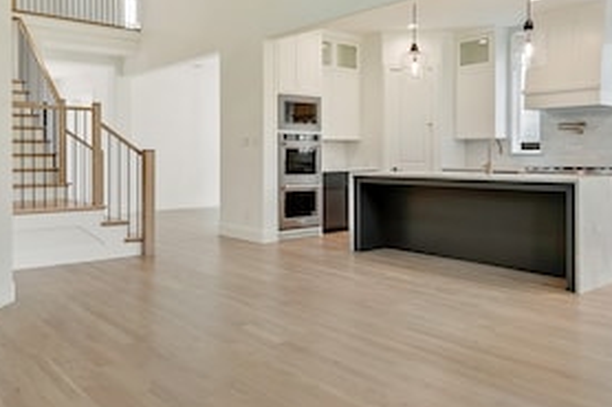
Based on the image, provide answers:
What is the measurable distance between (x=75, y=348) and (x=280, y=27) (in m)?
4.48

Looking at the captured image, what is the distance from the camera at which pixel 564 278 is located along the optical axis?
5.06 metres

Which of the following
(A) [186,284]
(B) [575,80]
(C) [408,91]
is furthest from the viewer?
(C) [408,91]

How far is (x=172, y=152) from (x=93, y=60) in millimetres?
2286

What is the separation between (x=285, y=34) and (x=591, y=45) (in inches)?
142

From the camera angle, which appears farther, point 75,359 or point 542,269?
point 542,269

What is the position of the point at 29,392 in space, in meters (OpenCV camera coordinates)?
(-1.26, 0.84, 2.51)

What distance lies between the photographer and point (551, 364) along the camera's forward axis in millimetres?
2991

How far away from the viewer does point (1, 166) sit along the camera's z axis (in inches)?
152

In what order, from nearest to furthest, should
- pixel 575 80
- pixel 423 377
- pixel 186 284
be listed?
pixel 423 377
pixel 186 284
pixel 575 80

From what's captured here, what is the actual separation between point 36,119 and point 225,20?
2700 millimetres

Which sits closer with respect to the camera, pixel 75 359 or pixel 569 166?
pixel 75 359

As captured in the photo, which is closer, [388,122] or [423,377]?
[423,377]

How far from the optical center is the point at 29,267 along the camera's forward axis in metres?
5.14

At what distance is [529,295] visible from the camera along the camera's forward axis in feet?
14.4

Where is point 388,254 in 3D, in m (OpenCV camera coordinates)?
(0.84, 0.50, 6.07)

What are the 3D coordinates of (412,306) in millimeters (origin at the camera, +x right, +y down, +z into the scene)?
(718, 696, 4030)

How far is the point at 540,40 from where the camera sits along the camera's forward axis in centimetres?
721

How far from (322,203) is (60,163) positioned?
3387mm

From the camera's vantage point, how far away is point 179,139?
1065 cm

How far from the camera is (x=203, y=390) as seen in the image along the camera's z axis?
2.56 meters

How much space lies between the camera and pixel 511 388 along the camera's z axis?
2679 mm

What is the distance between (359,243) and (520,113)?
3419mm
